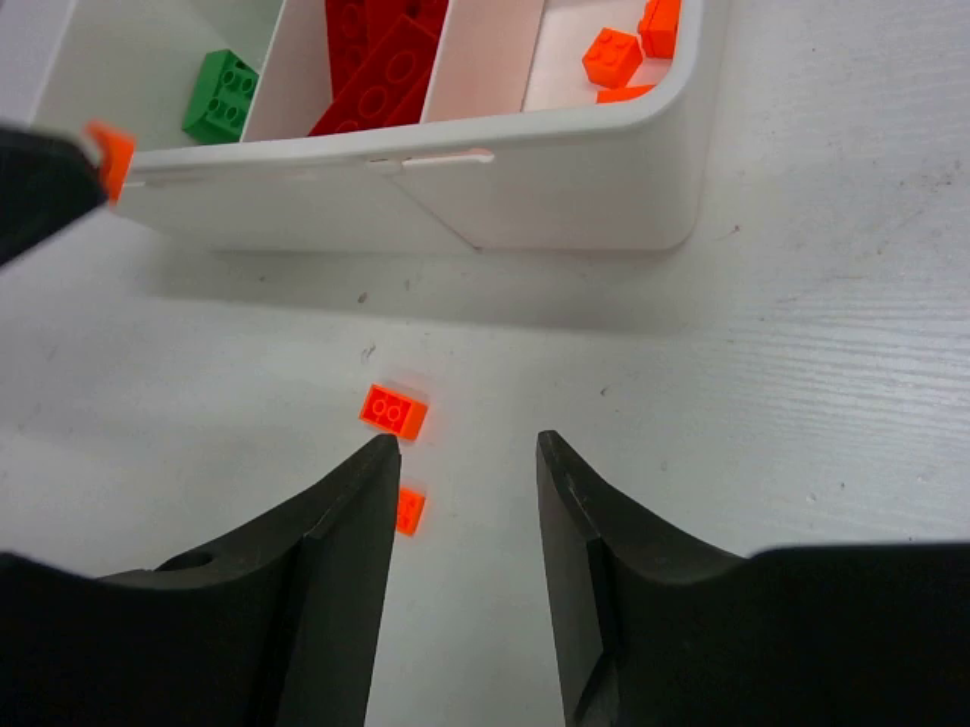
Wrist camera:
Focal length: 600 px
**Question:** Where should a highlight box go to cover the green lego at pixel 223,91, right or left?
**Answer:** Left.

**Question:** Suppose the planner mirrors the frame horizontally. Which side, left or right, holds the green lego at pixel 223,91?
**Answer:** Right.

